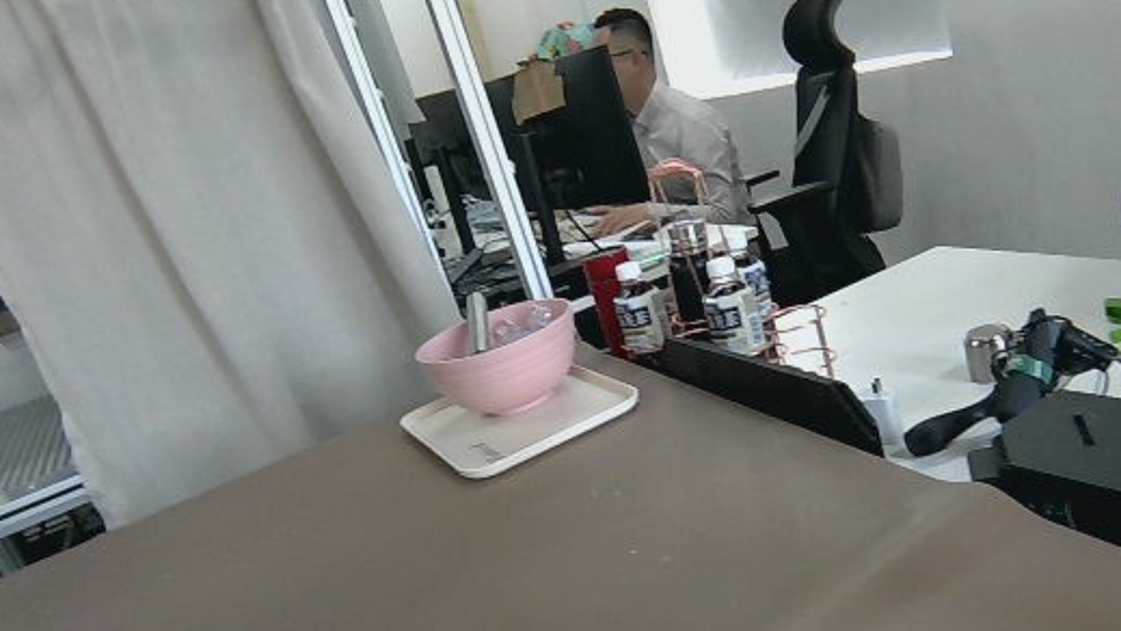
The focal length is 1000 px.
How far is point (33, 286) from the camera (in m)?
1.501
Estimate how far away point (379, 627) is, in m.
0.831
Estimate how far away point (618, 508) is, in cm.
91.0
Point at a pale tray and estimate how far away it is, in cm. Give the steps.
Position in the image: (478, 448)
Endpoints: (429, 447), (638, 395)
Size in the image = sqrt((638 - 429)**2 + (447 - 395)**2) = 215 px
True size ~ 27.2 cm
Distance = focal length * true size / size in the image = 1000 * 27.2 / 215 = 126.5 cm
